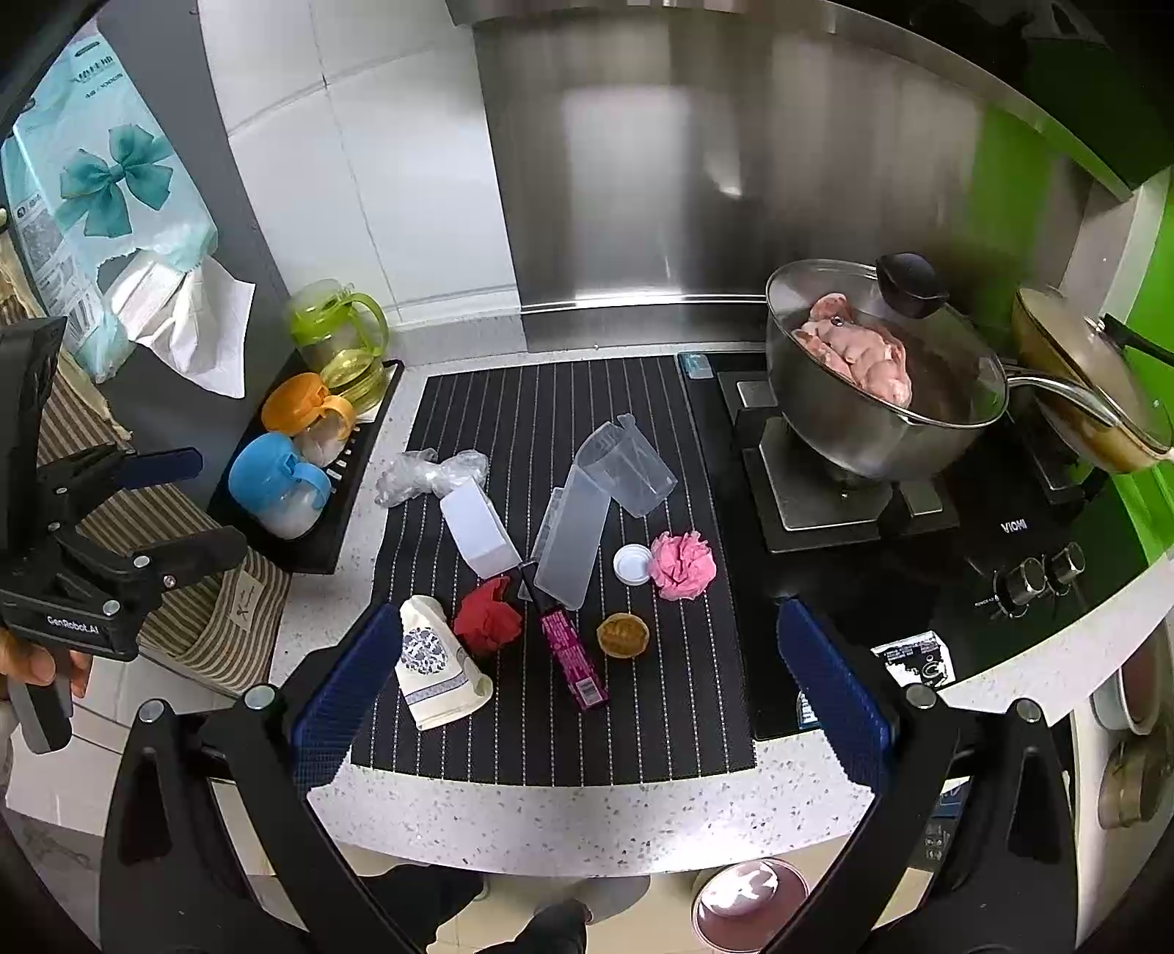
Query: With the camera at the origin and axes x forward, y right, z down, what are the coordinates of the magenta wrapper in cm?
Result: (29.2, -0.9, 12.7)
Query: position of the printed paper pouch wrt camera, x forward, y right, z down, units cm?
Result: (30.4, -11.2, 14.8)
